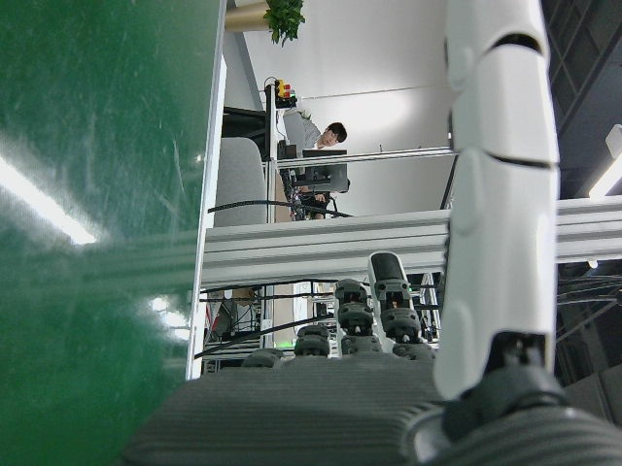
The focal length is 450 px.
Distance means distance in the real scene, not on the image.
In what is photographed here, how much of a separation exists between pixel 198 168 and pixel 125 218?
0.128m

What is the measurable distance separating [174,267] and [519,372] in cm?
24.2

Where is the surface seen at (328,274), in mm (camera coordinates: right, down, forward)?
(16, 39, 460)

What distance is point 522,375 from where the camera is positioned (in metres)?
0.062

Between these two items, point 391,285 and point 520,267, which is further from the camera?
point 391,285

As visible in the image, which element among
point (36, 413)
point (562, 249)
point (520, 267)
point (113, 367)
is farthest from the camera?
point (562, 249)

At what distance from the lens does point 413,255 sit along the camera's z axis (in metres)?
0.457

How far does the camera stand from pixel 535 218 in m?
0.066

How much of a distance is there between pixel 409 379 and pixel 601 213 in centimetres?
46.4

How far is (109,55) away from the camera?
0.215 metres

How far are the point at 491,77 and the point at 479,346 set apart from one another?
4.7 cm

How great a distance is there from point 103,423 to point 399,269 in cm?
15.8

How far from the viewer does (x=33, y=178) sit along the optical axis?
15.3cm

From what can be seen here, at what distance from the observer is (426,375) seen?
0.287 ft

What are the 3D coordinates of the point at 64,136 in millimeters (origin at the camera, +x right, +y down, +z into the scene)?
(-95, -39, 173)

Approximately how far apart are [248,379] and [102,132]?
6.20 inches

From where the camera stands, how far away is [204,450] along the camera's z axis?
0.074 metres

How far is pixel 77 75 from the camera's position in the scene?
0.186 metres

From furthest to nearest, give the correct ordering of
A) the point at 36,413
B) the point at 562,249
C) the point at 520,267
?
the point at 562,249 → the point at 36,413 → the point at 520,267

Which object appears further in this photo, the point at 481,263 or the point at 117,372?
the point at 117,372

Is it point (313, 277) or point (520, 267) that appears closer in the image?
point (520, 267)

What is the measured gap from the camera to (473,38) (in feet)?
0.283

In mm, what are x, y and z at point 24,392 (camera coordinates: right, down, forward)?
(-88, 48, 137)
